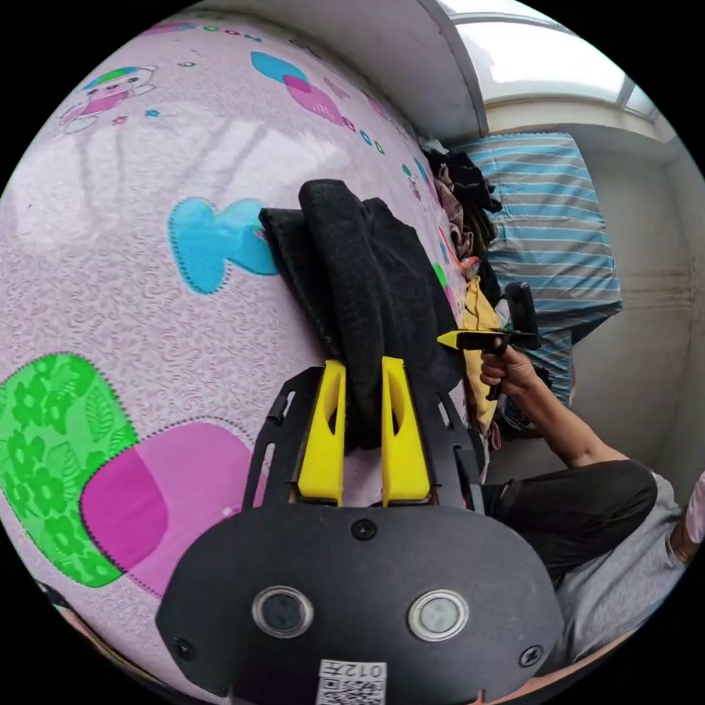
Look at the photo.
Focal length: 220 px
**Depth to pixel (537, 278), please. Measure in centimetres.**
The depth of pixel (537, 278) is 105.8 cm.

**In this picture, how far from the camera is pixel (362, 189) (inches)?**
The range from the camera to pixel (362, 189) is 12.5 in.

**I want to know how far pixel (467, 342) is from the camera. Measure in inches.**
In camera coordinates, pixel (467, 342) has a depth of 11.8 in.

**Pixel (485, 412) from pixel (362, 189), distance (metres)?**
The Euclidean distance from pixel (485, 412) to pixel (362, 189) measures 0.796 m.

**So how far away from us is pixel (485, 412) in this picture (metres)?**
Looking through the camera, pixel (485, 412) is about 0.717 m away.

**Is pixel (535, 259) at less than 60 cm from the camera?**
no

